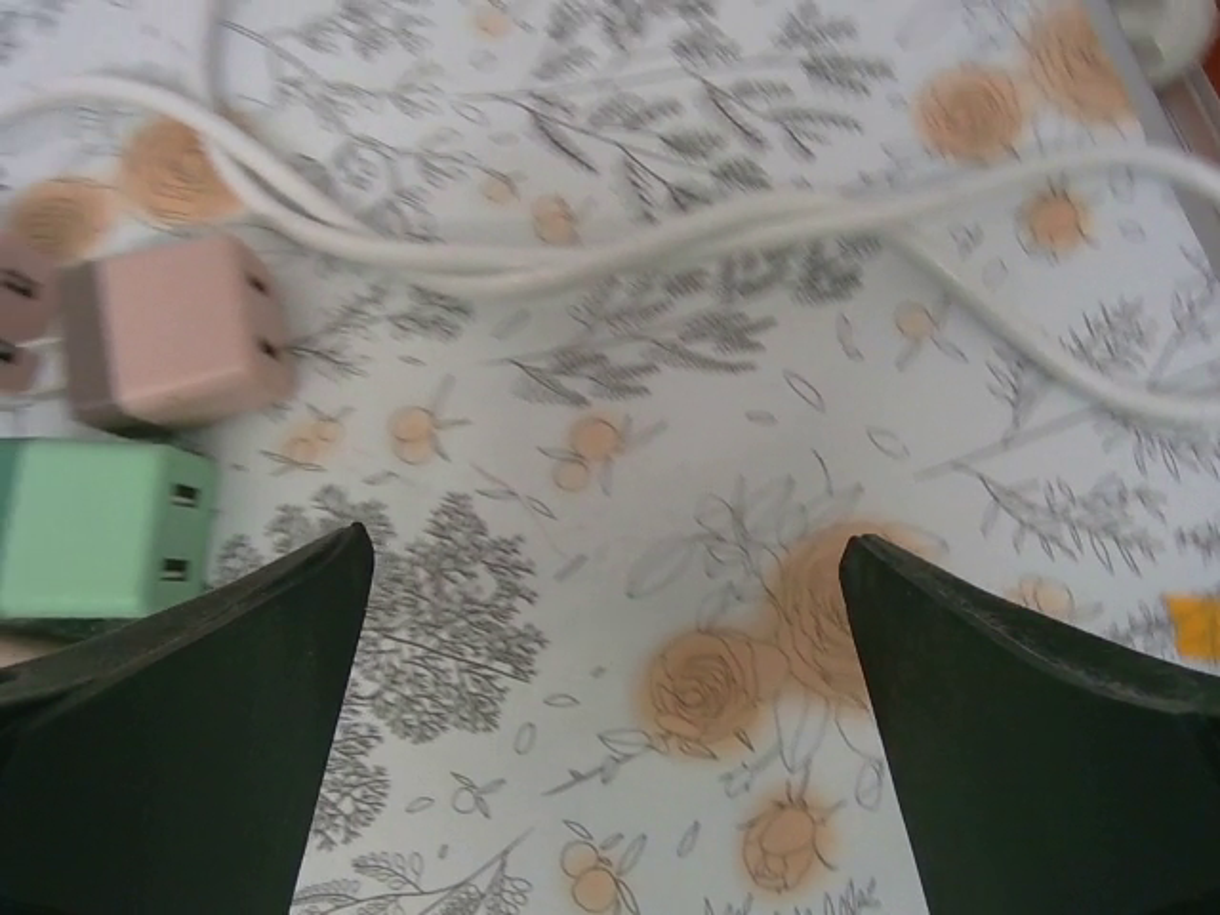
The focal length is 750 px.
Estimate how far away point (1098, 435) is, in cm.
19.0
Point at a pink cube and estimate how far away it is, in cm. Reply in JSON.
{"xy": [174, 334], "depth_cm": 17.4}
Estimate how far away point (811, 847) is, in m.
0.17
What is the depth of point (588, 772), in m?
0.18
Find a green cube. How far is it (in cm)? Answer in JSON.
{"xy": [96, 525], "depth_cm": 16.6}
